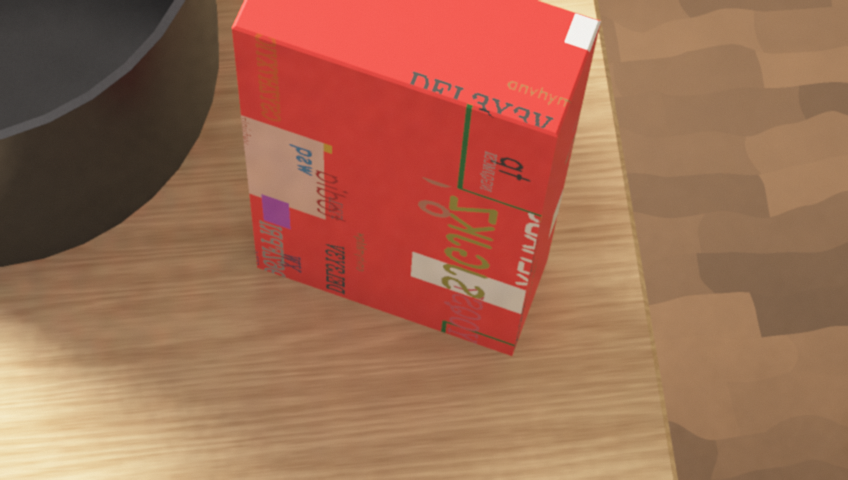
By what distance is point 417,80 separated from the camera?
536mm

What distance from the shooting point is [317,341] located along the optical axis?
0.68 metres

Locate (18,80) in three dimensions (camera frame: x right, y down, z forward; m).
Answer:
(-0.143, -0.056, 0.713)

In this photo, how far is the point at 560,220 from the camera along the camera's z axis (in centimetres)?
70.2

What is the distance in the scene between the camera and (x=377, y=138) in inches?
22.42

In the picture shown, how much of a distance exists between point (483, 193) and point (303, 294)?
0.423 ft

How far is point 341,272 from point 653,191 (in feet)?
3.39

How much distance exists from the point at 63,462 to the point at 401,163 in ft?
0.55

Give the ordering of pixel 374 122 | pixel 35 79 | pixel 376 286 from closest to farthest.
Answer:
pixel 374 122 < pixel 376 286 < pixel 35 79

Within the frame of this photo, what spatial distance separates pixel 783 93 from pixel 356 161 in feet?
3.87

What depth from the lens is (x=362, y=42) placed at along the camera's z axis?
1.773 ft

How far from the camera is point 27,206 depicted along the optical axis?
2.128ft

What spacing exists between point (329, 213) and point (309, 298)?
0.217ft

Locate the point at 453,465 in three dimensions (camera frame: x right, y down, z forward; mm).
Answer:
(10, 74, 664)

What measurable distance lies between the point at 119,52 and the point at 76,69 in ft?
0.05

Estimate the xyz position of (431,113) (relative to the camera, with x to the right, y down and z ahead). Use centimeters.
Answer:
(0.2, -3.4, 54.5)

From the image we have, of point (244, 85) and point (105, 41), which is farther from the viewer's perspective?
point (105, 41)

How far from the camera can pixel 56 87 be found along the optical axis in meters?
0.71

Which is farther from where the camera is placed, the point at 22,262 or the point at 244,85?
the point at 22,262

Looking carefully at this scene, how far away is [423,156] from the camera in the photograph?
56.9 centimetres

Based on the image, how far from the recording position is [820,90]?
171.9 cm

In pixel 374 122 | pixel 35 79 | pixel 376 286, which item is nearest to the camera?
pixel 374 122

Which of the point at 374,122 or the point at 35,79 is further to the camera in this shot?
the point at 35,79
